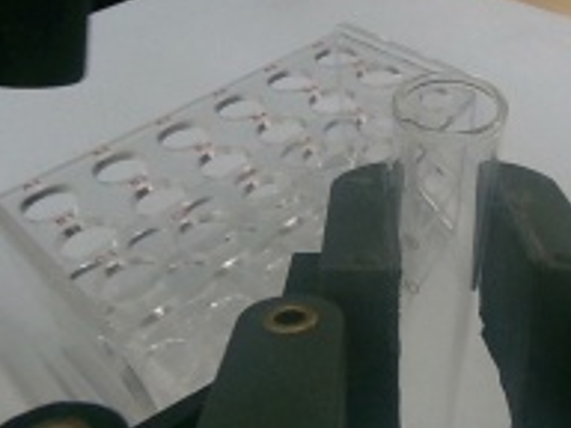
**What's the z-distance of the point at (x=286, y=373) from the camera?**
65 mm

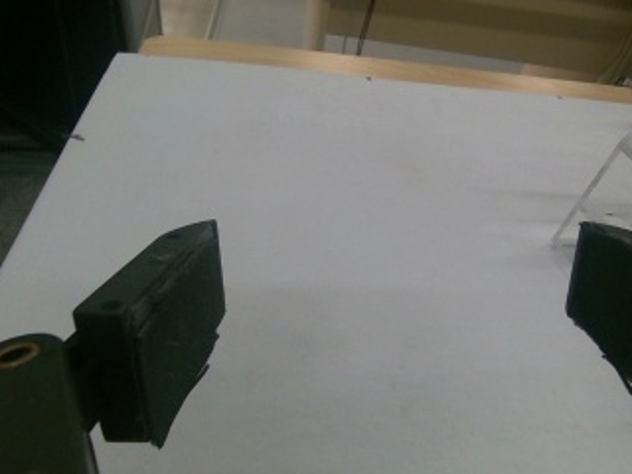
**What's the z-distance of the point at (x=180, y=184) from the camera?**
235 mm

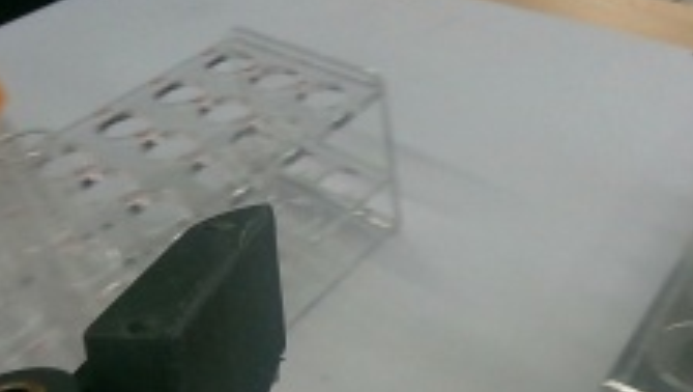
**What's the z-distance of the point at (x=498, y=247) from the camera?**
274 mm

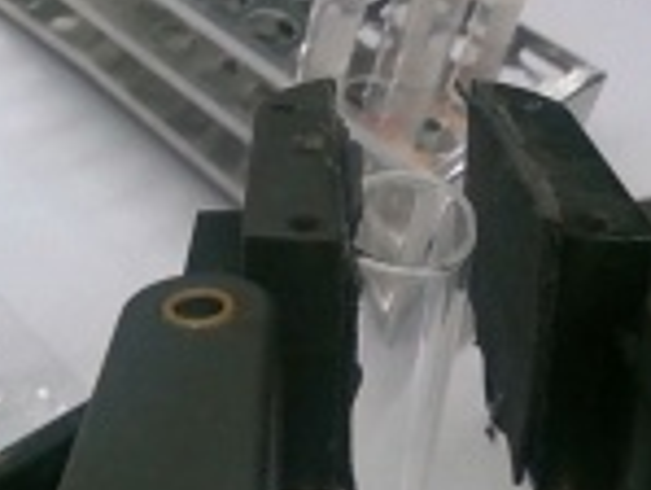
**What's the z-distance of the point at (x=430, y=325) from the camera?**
100 mm

